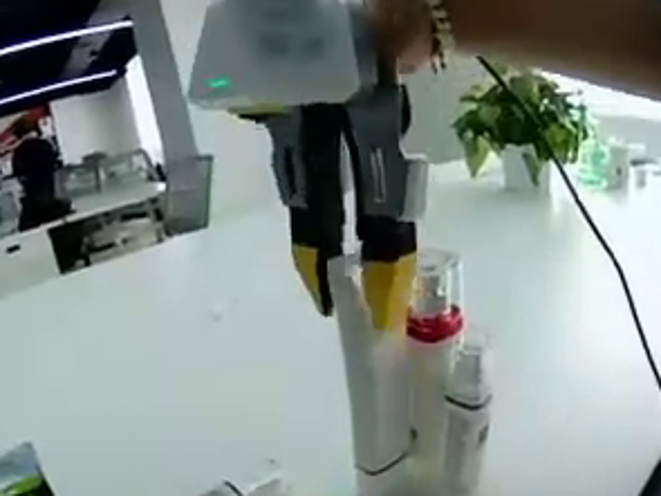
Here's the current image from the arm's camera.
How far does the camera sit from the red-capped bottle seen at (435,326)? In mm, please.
304 millimeters.
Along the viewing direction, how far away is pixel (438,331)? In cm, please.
30.1 centimeters.
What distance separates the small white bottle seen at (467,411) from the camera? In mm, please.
287 millimeters.
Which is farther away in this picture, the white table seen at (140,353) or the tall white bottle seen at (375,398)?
The white table.
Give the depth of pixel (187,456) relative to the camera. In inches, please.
14.9 inches.
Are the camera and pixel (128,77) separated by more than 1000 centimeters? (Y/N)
N.
